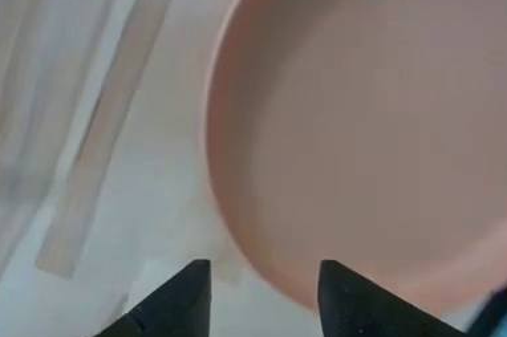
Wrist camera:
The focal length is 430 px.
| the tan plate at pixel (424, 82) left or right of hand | Right. |
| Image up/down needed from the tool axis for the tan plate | Up. |
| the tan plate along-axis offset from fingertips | 0.10 metres. |
